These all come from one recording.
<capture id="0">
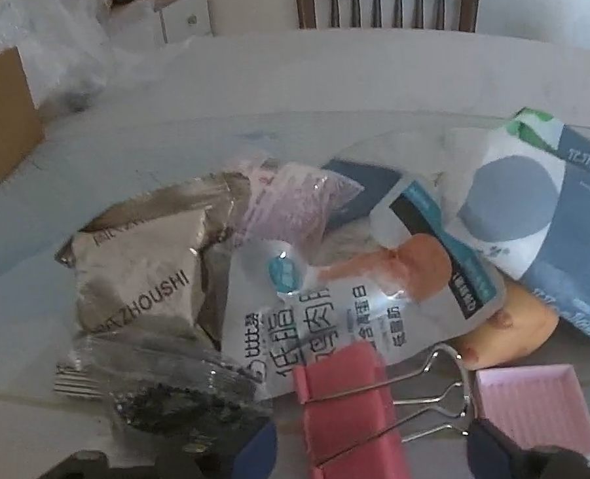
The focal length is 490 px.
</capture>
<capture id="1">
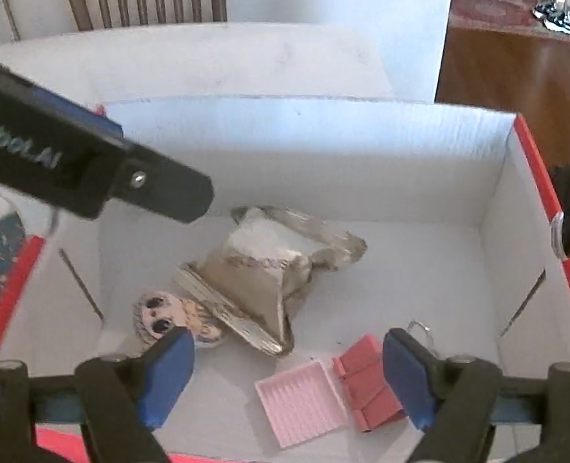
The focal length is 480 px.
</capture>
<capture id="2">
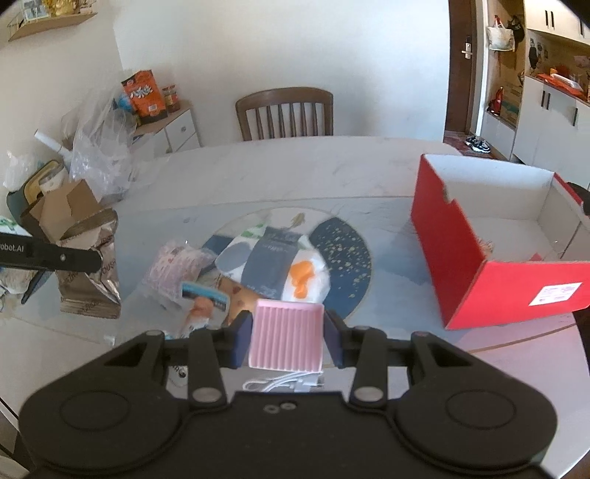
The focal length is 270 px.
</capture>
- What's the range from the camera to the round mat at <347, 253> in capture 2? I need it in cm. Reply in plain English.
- About 36 cm.
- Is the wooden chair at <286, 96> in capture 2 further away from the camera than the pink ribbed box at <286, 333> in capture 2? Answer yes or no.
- Yes.
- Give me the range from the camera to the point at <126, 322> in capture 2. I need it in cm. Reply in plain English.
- 31 cm.
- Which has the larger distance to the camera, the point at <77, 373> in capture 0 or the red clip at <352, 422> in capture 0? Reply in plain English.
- The point at <77, 373> in capture 0 is more distant.
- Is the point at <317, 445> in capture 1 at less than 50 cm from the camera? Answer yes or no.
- Yes.
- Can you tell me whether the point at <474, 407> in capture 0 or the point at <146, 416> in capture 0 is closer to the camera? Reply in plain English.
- I'd say the point at <146, 416> in capture 0.
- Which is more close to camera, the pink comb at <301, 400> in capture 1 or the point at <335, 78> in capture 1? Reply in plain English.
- The pink comb at <301, 400> in capture 1 is closer.
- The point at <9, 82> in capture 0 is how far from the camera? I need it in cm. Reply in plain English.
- I'd say 40 cm.
